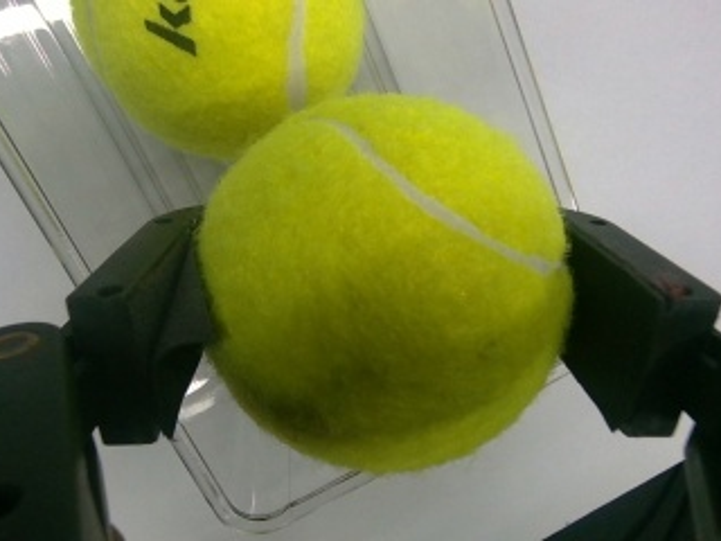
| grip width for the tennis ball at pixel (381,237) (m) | 0.059 |
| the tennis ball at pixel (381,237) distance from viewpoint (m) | 0.070 |
